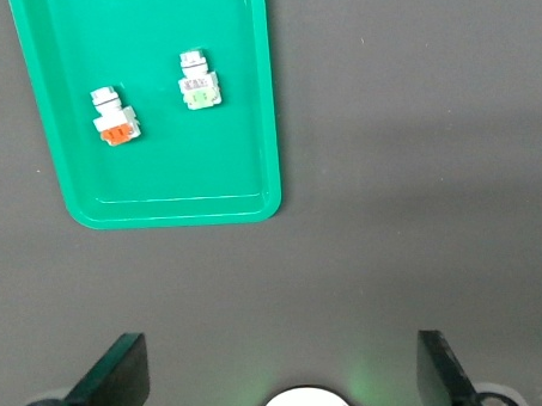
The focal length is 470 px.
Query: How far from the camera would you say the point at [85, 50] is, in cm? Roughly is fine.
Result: Approximately 54 cm.
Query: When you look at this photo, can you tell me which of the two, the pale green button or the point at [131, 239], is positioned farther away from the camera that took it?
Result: The point at [131, 239] is further.
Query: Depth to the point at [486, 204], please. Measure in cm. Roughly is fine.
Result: The camera is 57 cm from the point at [486, 204].
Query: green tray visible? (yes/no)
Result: yes
